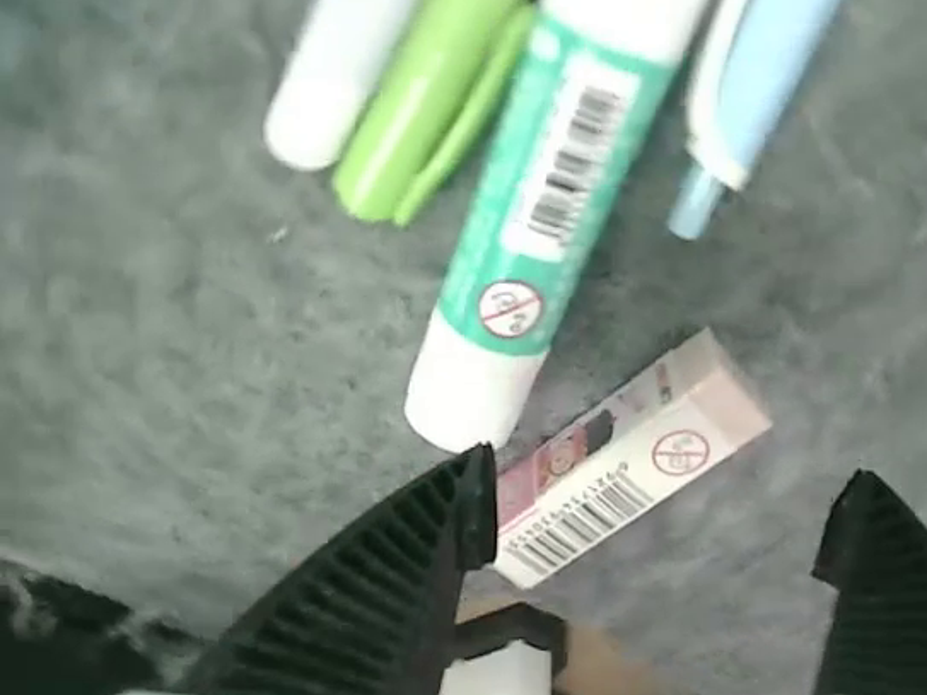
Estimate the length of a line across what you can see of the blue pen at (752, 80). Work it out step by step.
True span ≈ 1.4 cm
Endpoints: (698, 55), (791, 98)
Apparent span = √((791 - 698)² + (98 - 55)²) = 102 px
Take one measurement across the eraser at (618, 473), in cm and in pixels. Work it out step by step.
True span ≈ 2.1 cm
Endpoints: (579, 416), (646, 513)
Apparent span = √((646 - 579)² + (513 - 416)²) = 118 px
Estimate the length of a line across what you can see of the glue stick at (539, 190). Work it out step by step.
True span ≈ 1.9 cm
Endpoints: (484, 165), (605, 220)
Apparent span = √((605 - 484)² + (220 - 165)²) = 133 px
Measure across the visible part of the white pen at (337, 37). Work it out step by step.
True span ≈ 1.2 cm
Endpoints: (303, 19), (386, 63)
Apparent span = √((386 - 303)² + (63 - 19)²) = 94 px
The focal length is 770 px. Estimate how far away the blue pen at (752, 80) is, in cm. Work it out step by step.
Depth = focal length · true span / apparent span = 770 · 1.4 / 102 = 10.6 cm
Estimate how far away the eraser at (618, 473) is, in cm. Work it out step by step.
Depth = focal length · true span / apparent span = 770 · 2.1 / 118 = 13.7 cm
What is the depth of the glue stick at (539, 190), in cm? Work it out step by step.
Depth = focal length · true span / apparent span = 770 · 1.9 / 133 = 11.0 cm
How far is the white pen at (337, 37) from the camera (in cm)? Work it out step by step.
Depth = focal length · true span / apparent span = 770 · 1.2 / 94 = 9.8 cm
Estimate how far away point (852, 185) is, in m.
0.12
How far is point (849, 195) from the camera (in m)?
0.12
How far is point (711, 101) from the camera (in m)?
0.11
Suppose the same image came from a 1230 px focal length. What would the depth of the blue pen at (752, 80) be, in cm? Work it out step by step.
Depth = focal length · true span / apparent span = 1230 · 1.4 / 102 = 16.9 cm
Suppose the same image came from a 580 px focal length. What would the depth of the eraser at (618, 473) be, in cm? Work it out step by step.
Depth = focal length · true span / apparent span = 580 · 2.1 / 118 = 10.3 cm
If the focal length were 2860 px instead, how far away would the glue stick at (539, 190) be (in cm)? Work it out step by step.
Depth = focal length · true span / apparent span = 2860 · 1.9 / 133 = 40.9 cm
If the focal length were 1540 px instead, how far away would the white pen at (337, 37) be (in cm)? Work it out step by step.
Depth = focal length · true span / apparent span = 1540 · 1.2 / 94 = 19.7 cm
